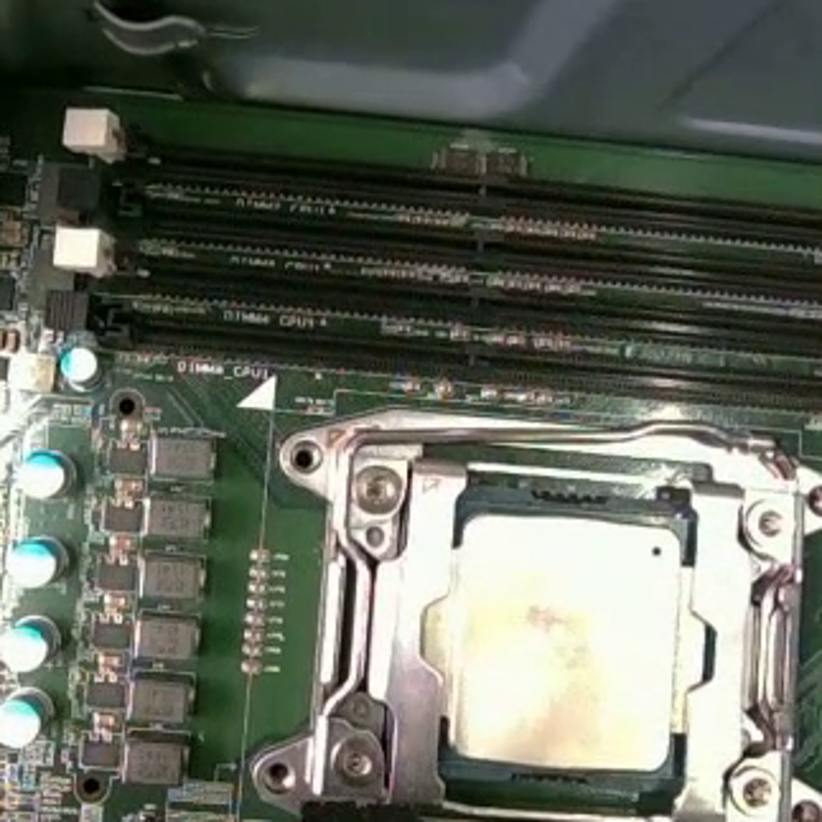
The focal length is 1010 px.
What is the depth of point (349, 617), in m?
0.173
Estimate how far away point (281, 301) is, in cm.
18.0
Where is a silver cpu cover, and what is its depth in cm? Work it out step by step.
Position in the image: (558, 604)
Endpoints: (320, 627), (796, 650)
Apparent size = sqrt((796 - 320)**2 + (650 - 627)**2) = 477 px
True size ~ 8.3 cm
Depth = focal length * true size / apparent size = 1010 * 8.3 / 477 = 17.6 cm
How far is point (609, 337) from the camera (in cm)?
18.1
